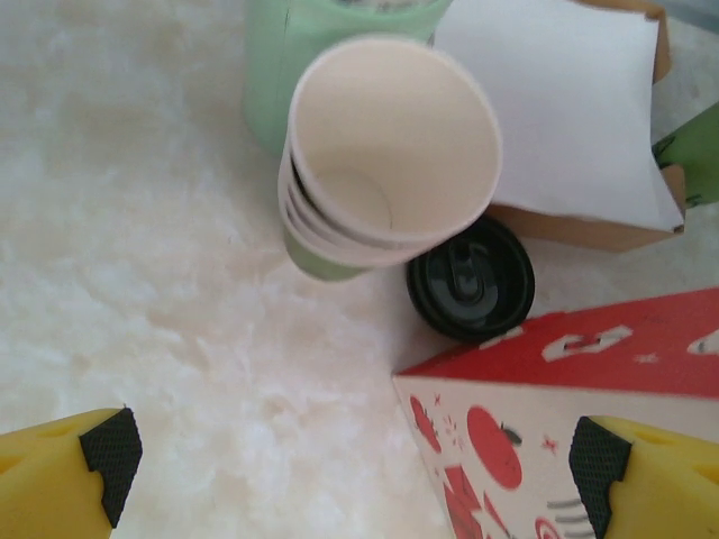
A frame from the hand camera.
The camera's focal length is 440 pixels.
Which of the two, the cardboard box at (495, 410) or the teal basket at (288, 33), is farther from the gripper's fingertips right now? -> teal basket
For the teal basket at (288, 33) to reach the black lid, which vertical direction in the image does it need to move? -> down
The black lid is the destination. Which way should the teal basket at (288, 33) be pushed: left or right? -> right
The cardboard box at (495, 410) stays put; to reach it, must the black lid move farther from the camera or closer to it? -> closer
